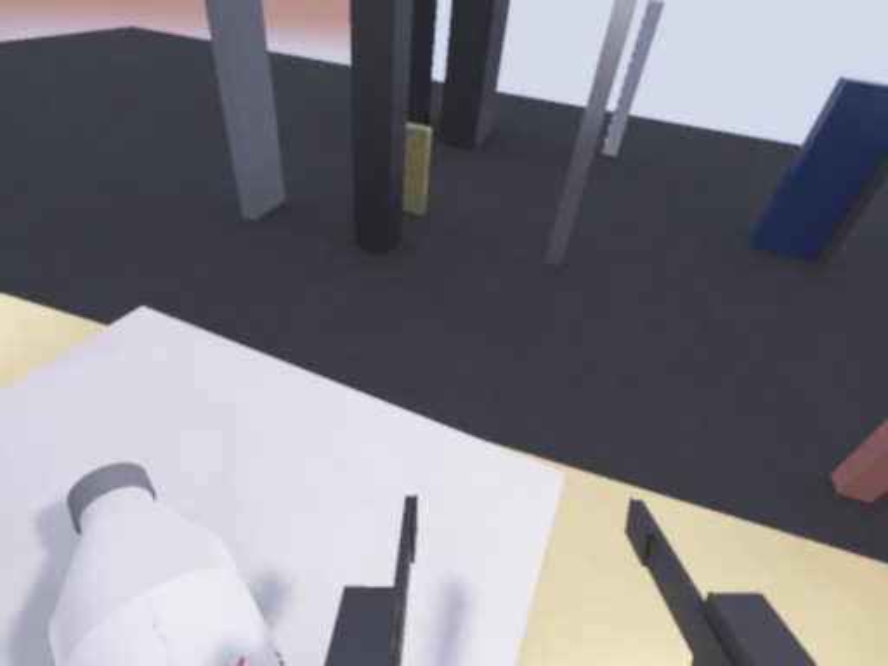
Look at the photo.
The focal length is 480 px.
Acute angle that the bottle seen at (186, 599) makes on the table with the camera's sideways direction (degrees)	49
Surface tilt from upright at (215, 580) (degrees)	43
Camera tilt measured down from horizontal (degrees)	39
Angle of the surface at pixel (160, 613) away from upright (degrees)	82
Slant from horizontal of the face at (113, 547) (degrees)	24
